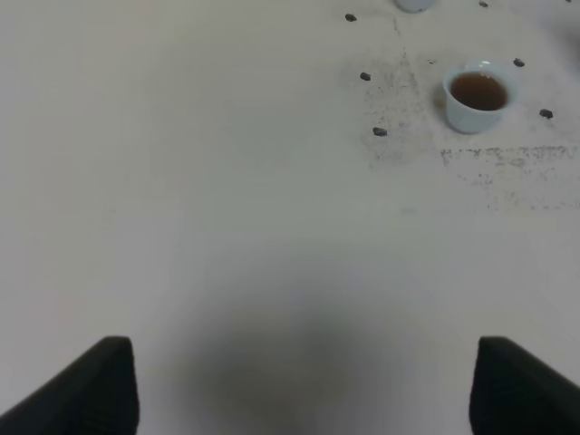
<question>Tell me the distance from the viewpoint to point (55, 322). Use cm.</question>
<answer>34.3 centimeters</answer>
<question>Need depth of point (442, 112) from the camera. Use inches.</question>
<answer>17.9 inches</answer>
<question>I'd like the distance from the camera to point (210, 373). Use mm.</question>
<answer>330 millimeters</answer>
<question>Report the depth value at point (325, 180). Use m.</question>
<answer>0.412 meters</answer>
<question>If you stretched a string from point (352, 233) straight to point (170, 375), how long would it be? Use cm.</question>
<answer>15.3 centimeters</answer>
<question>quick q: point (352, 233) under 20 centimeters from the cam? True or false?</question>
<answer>False</answer>
